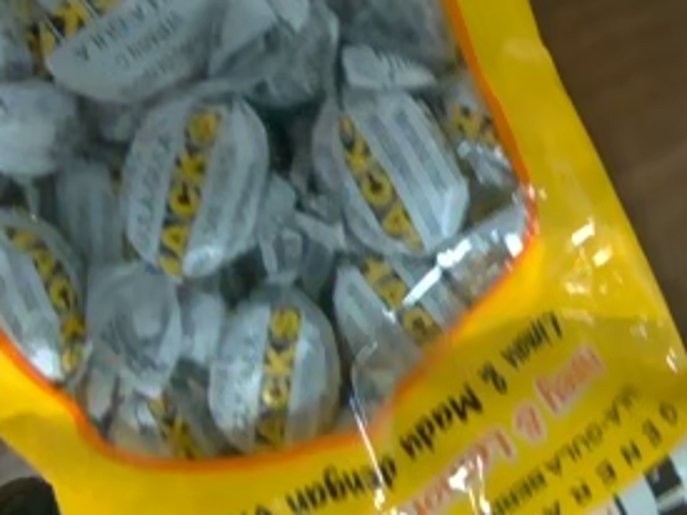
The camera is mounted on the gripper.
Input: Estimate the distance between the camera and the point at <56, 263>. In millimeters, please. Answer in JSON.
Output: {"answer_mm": 117}
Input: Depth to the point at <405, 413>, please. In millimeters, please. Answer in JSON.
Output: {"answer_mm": 120}
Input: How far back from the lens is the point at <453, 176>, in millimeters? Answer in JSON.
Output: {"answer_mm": 114}
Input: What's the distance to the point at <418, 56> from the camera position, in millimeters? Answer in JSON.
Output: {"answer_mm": 114}
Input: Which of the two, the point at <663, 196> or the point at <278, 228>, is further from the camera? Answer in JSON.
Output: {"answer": "point at <663, 196>"}
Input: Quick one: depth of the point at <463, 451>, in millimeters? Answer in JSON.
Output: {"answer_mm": 119}
